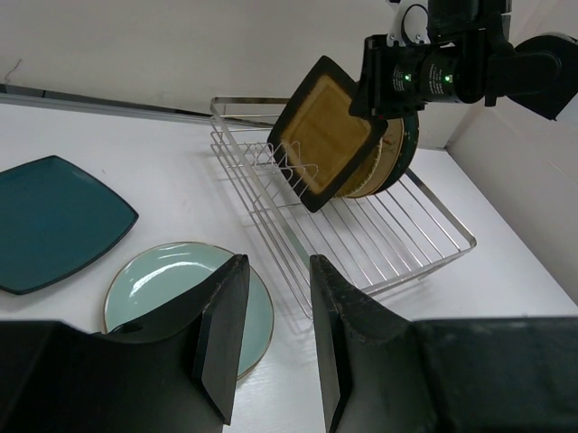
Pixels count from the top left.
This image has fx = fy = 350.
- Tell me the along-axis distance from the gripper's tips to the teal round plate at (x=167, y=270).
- 6.4 inches in the pointing direction.
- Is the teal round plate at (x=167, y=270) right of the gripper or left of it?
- Pretty sure it's left.
